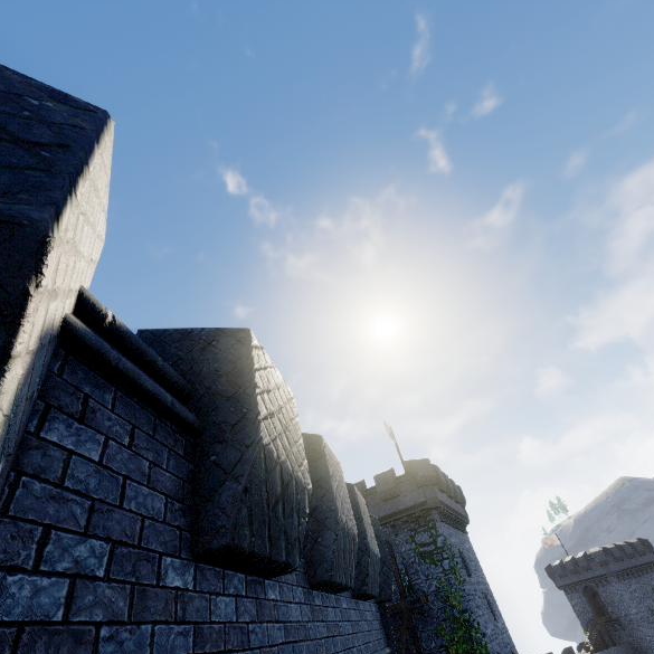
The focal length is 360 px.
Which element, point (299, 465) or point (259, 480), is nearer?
point (259, 480)

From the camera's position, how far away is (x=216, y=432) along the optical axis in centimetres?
267

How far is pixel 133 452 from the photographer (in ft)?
6.52

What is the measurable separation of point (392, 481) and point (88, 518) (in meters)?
26.7

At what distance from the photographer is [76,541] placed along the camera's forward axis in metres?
1.46

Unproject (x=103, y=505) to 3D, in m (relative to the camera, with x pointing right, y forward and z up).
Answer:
(-1.06, 1.66, -0.86)

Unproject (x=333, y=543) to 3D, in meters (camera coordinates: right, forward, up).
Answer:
(0.08, 4.28, -2.65)

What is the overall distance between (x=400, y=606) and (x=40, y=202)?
27272 millimetres

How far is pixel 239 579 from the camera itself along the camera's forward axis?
263cm

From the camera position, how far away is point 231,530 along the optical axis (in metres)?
2.20

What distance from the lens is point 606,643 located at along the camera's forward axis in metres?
49.3

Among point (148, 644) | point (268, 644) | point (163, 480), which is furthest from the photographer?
point (268, 644)

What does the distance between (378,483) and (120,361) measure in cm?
2688

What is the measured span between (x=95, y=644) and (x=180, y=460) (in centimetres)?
109

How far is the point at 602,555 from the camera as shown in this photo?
169 ft

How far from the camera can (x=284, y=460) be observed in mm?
2955

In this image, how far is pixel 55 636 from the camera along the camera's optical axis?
49.4 inches

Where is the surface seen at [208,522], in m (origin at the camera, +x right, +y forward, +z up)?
(-0.76, 2.26, -1.27)

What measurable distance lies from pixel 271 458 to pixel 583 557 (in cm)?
7217

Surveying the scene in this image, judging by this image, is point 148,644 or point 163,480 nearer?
point 148,644

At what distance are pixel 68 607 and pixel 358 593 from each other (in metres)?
5.92

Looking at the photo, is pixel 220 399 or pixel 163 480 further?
pixel 220 399

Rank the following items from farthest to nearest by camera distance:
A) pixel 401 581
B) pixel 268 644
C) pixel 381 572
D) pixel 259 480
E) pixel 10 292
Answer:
pixel 401 581 > pixel 381 572 > pixel 268 644 > pixel 259 480 > pixel 10 292
